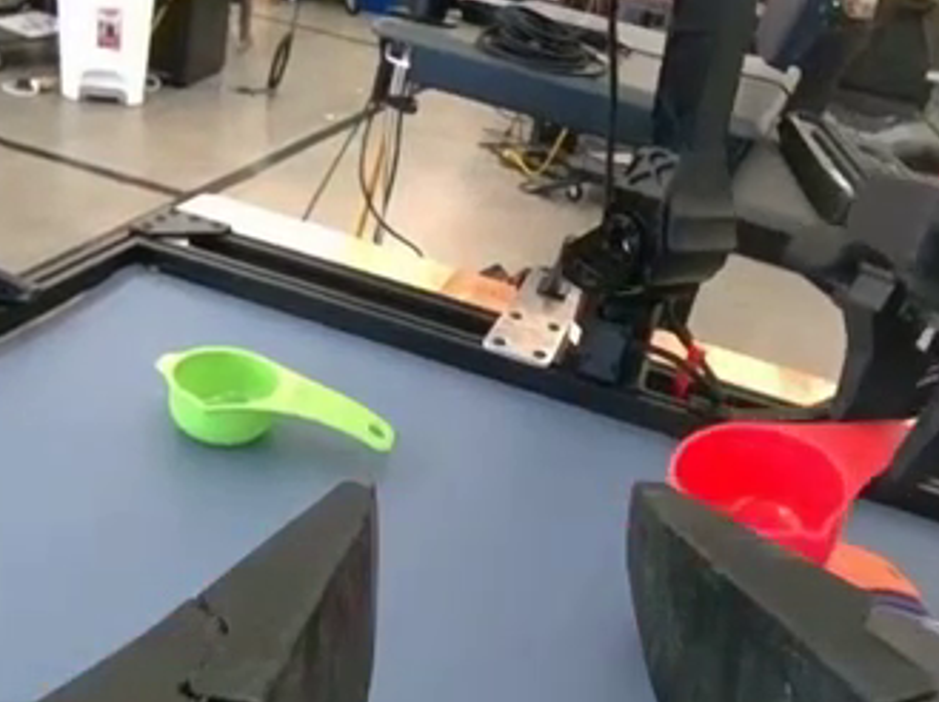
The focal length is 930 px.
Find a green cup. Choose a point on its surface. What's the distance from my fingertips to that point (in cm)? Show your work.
Where the fingertips would meet: at (507, 521), depth: about 11.0 cm
Green cup: at (232, 392), depth: about 54.3 cm
Ahead = object depth - fingertip depth = 54.3 - 11.0 = 43.3 cm
Right of the fingertips: about -12.1 cm
Down from the fingertips: about 0.0 cm
Total distance = sqrt(ahead^2 + right^2 + down^2) = sqrt(43.3^2 + (-12.1)^2 + 0.0^2) = 45.0 cm
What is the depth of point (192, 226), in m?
0.752
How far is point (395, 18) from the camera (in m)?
1.128
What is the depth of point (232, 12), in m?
5.076
